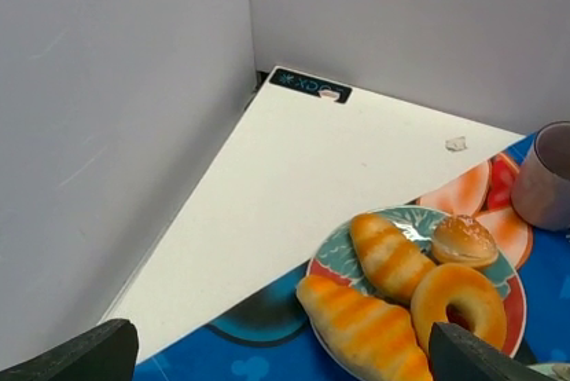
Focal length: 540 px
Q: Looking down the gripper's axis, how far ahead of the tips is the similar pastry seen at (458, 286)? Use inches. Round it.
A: 8 inches forward.
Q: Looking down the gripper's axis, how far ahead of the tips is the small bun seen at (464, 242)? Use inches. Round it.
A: 10 inches forward.
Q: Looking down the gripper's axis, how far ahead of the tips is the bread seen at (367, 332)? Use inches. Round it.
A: 7 inches forward.
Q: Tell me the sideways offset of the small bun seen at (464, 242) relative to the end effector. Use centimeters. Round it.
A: I'd say 16 centimeters right.
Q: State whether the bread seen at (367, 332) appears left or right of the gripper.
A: Right, that's it.
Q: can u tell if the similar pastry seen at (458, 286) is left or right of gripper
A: Looks like right.
